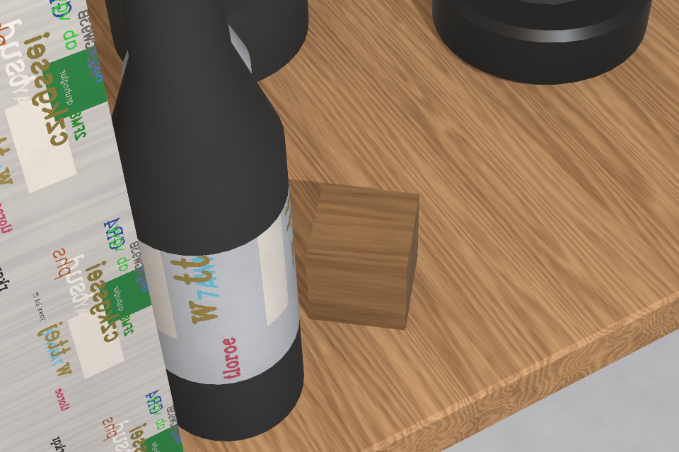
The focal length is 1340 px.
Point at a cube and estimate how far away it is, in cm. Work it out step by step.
Position in the image: (363, 256)
Edge pixels: (353, 323), (369, 188)
Span in the image = √((369 - 353)² + (323 - 188)²) = 136 px
Physical span ≈ 5.7 cm
Depth = focal length · physical span / span in the image = 1340 · 5.7 / 136 = 56.2 cm
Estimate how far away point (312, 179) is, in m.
0.618
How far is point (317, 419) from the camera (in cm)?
53.3
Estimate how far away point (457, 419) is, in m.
0.542
